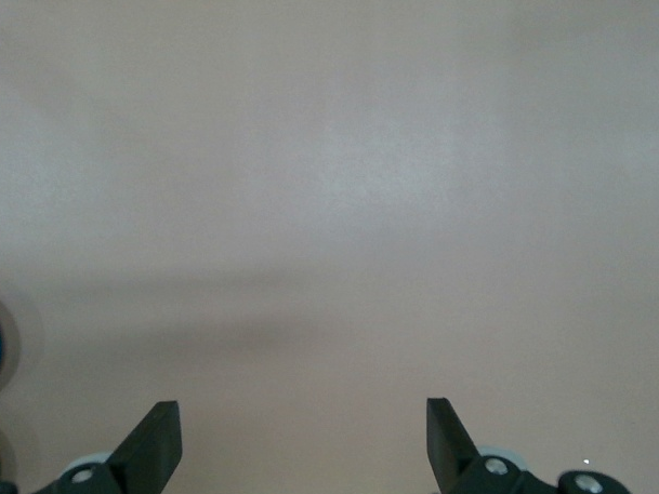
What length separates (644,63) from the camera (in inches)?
24.64

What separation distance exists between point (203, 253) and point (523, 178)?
0.503m

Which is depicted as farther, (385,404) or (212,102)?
(385,404)

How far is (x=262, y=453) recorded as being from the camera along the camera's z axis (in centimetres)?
67.6

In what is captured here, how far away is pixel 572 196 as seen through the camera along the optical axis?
645mm

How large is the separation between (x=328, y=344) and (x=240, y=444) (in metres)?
0.221

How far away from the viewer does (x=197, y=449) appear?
0.673 m

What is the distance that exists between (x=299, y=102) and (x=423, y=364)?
451 millimetres

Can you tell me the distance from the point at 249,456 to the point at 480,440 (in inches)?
15.07

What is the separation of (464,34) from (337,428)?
0.641m

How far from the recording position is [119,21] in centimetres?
60.3

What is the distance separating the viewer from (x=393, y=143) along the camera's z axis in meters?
0.631

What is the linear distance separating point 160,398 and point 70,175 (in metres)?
0.369

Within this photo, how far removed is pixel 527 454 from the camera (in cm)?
68.8

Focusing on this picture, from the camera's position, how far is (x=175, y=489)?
67.8 centimetres

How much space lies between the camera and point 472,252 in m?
0.651

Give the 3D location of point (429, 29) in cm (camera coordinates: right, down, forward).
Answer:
(14.6, -32.0, 61.4)

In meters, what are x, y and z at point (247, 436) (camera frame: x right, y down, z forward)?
(-0.133, 0.307, 0.673)

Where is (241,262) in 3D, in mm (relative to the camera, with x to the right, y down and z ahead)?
(-134, 23, 644)
